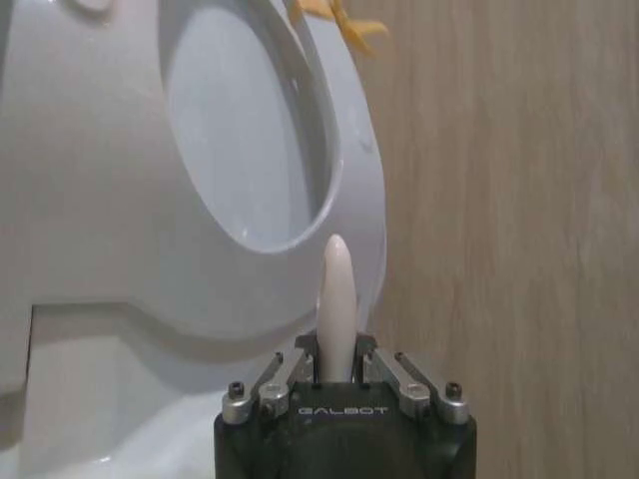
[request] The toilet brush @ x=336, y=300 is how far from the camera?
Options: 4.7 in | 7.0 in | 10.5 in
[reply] 7.0 in
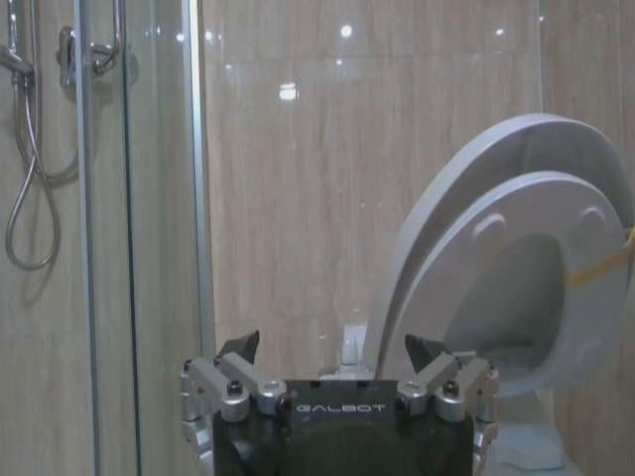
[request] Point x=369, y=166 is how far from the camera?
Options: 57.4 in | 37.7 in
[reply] 37.7 in
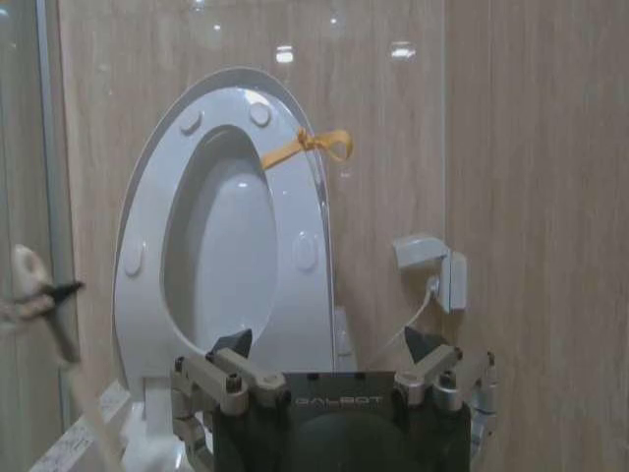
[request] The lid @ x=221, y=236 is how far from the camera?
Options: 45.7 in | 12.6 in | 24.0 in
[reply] 24.0 in
